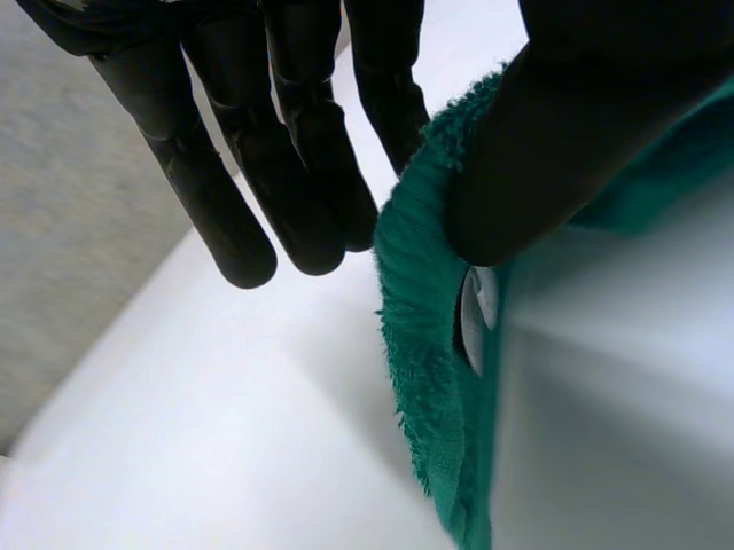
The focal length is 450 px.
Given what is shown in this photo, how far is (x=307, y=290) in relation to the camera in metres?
0.305

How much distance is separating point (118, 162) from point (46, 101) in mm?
95

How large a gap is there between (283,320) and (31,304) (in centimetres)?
43.9

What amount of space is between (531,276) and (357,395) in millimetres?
98

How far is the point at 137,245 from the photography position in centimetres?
60.2

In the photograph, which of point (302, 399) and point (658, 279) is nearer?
point (658, 279)

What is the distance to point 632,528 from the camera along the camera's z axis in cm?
12.5

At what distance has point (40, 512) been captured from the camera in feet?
1.251

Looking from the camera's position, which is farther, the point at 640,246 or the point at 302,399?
the point at 302,399

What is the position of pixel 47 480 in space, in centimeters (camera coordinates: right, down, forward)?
(-29.9, 18.8, 41.6)

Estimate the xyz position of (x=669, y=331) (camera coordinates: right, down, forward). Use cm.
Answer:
(9.9, 1.7, 14.7)

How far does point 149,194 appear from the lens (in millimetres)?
597

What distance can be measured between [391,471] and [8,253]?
569 millimetres

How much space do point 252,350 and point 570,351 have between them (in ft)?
0.689

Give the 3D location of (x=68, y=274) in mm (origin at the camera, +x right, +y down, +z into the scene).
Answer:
(-380, -6, 566)

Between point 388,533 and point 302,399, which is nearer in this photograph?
point 388,533

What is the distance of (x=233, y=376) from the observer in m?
0.302

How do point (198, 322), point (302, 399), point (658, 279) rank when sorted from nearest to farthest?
point (658, 279), point (302, 399), point (198, 322)

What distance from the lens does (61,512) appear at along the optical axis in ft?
1.159

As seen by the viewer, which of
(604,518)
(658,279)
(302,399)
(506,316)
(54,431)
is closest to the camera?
(604,518)

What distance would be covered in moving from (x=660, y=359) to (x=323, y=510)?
141 millimetres

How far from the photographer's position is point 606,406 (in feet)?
0.479

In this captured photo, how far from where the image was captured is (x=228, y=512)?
0.226 meters
